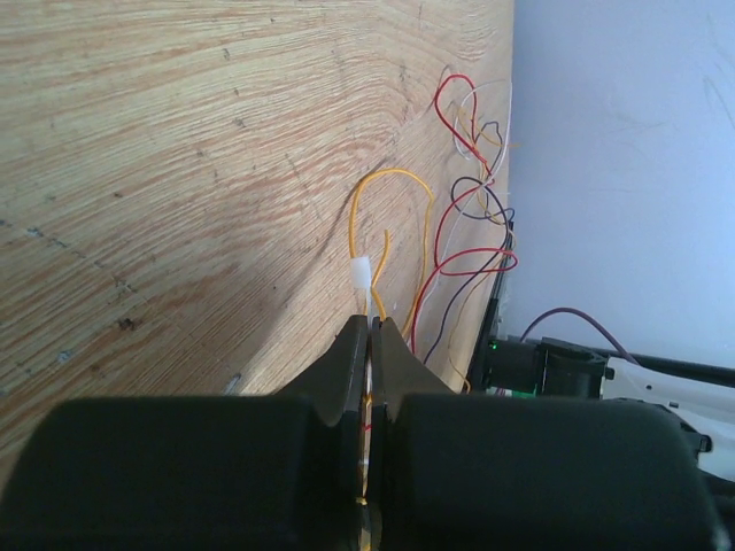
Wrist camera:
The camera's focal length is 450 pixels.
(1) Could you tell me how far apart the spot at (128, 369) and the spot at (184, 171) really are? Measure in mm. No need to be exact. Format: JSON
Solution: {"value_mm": 46}
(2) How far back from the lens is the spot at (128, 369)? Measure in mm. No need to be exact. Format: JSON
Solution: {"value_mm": 96}
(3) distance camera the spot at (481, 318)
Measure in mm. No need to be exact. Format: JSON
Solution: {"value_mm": 587}
